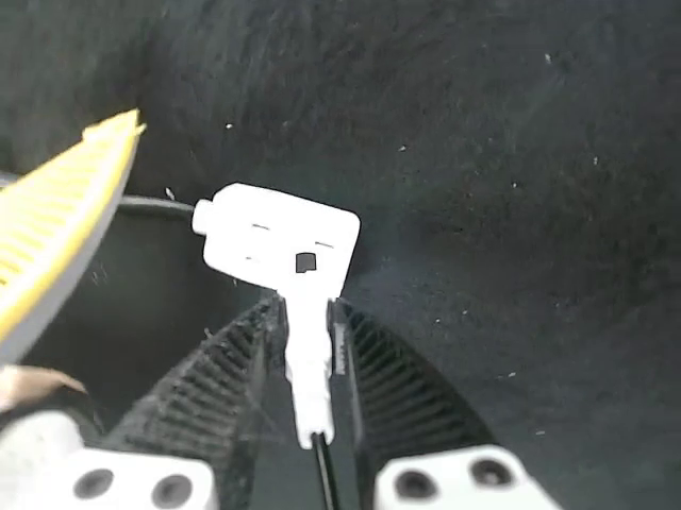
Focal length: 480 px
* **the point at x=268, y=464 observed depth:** 0.217 meters
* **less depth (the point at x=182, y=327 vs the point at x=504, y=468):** the point at x=504, y=468
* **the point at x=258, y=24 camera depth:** 0.151 meters
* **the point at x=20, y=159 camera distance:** 0.172 meters
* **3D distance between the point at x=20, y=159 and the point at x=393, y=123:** 0.132 meters
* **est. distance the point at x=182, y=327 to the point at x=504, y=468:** 0.148 meters
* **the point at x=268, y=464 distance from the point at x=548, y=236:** 0.153 meters
